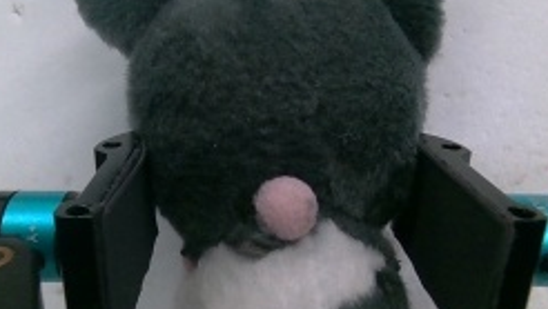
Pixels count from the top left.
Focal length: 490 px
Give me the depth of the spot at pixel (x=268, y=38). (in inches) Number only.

3.0

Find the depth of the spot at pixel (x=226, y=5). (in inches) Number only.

3.1

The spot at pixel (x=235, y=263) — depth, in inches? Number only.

2.9

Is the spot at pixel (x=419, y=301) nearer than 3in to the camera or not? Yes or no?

No.

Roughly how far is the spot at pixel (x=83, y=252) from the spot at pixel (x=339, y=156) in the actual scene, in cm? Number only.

4.0

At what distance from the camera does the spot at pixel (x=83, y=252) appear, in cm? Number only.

6.6

